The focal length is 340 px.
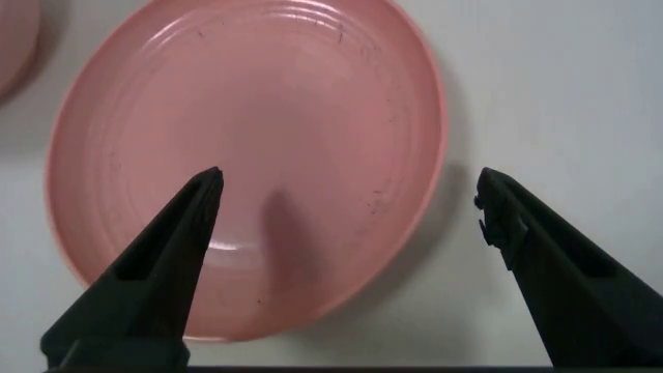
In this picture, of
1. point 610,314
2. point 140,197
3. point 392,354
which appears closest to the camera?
point 610,314

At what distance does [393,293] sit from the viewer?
0.434 feet

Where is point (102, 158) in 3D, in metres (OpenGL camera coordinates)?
(-0.110, 0.014, -0.162)

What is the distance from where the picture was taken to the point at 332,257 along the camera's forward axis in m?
0.132

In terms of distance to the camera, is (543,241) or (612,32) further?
(612,32)

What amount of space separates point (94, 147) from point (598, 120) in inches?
9.04

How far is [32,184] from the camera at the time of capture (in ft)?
0.569

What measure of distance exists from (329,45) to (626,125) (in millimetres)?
134

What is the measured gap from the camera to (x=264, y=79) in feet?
0.563

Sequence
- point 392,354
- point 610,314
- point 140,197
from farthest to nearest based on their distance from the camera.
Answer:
point 140,197
point 392,354
point 610,314

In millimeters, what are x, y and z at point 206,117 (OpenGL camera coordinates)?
(-62, 35, -170)

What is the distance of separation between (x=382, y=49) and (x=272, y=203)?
0.277 ft

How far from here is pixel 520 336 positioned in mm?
121

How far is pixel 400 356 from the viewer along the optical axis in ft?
0.411

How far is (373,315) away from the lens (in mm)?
131

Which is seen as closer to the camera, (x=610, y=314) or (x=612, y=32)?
(x=610, y=314)

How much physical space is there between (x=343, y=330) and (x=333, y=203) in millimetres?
50

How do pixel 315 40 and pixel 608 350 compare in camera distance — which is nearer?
pixel 608 350

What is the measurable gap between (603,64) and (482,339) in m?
0.133

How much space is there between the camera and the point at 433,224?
5.45 inches

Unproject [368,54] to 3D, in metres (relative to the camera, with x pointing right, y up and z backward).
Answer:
(0.018, 0.061, -0.154)

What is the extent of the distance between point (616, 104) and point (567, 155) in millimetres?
34

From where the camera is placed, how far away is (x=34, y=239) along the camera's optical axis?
16.3cm
